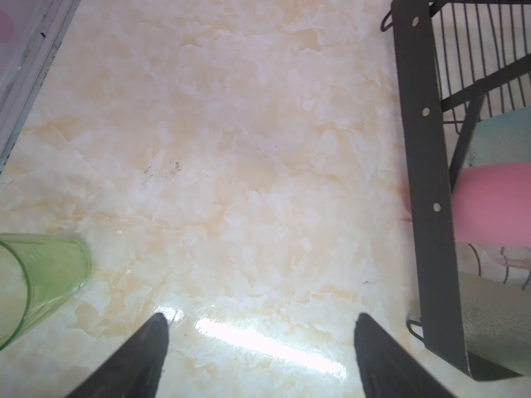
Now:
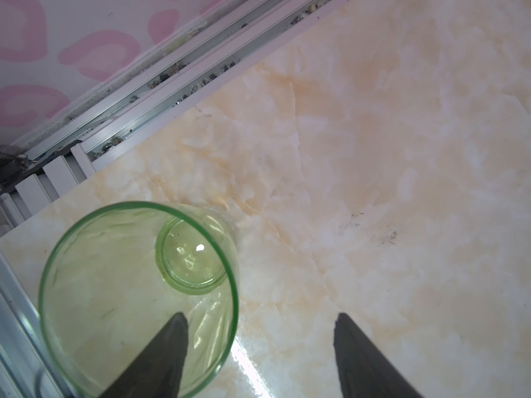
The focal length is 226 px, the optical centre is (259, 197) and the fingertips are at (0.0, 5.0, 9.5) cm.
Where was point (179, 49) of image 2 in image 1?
out of view
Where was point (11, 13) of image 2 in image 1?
out of view
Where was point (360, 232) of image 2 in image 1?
[156, 178]
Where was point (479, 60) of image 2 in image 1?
[155, 38]
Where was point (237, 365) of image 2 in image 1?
[138, 315]
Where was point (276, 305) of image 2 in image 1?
[137, 259]
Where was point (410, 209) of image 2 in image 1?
[176, 143]
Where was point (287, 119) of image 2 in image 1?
[64, 147]
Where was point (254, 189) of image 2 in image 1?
[73, 202]
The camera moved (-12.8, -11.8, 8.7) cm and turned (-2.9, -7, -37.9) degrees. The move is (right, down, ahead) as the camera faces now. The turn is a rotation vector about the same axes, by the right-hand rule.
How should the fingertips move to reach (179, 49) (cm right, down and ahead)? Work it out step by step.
Match in image 1: out of view, so can't triangulate
Depth by eye ~ 21.8 cm
Right of the camera ~ -7.7 cm
Down from the camera ~ -13.3 cm
Offset = (right, down, depth) - fingertips = (-7.7, -13.3, 21.8) - (0.0, 5.0, 9.5) = (-7.7, -18.3, 12.3) cm
Would closing now pinch that exact spot? no
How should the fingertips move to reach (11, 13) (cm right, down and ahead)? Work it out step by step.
Match in image 1: out of view, so can't triangulate
Depth by eye ~ 14.5 cm
Right of the camera ~ -16.0 cm
Down from the camera ~ -11.1 cm
Offset = (right, down, depth) - fingertips = (-16.0, -11.1, 14.5) - (0.0, 5.0, 9.5) = (-16.0, -16.1, 5.0) cm
Would closing now pinch that exact spot? no
